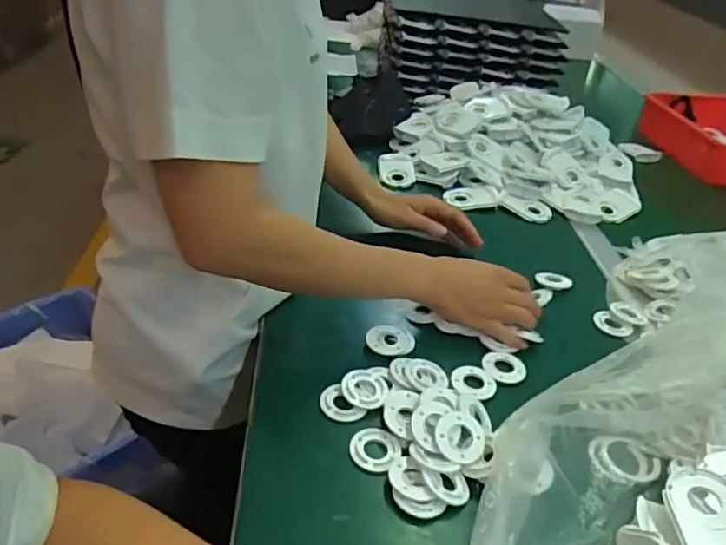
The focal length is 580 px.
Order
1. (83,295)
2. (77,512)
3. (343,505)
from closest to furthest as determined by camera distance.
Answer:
1. (77,512)
2. (343,505)
3. (83,295)

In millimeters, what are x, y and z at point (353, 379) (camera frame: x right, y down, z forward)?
(-10, 104, 565)

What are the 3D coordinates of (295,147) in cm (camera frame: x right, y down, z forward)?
(-7.2, -13.3, 62.2)

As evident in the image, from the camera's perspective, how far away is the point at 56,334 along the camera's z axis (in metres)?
1.52

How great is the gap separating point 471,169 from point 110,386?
0.65 metres

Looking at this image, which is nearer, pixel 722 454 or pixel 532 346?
pixel 722 454

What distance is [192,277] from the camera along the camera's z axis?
603 millimetres

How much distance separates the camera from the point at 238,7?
1.411 feet

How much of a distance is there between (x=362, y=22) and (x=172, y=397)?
1526 mm

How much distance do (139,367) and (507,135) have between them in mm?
739

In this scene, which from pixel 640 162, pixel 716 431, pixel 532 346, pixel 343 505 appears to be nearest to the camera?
pixel 343 505

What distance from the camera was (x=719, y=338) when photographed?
0.50m

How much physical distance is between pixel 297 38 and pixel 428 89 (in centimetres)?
82.7

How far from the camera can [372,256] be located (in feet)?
1.93

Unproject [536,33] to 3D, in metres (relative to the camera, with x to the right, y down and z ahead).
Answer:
(0.362, -0.501, 1.223)

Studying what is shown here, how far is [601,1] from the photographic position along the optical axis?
1993 mm

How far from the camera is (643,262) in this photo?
0.79 meters

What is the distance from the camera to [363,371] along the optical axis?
0.58 metres

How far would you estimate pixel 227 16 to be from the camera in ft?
1.41

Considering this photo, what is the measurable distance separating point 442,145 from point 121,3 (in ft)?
2.25

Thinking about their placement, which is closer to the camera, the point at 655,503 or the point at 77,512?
the point at 77,512

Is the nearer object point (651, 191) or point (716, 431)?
point (716, 431)

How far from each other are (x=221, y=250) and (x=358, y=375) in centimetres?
18.0
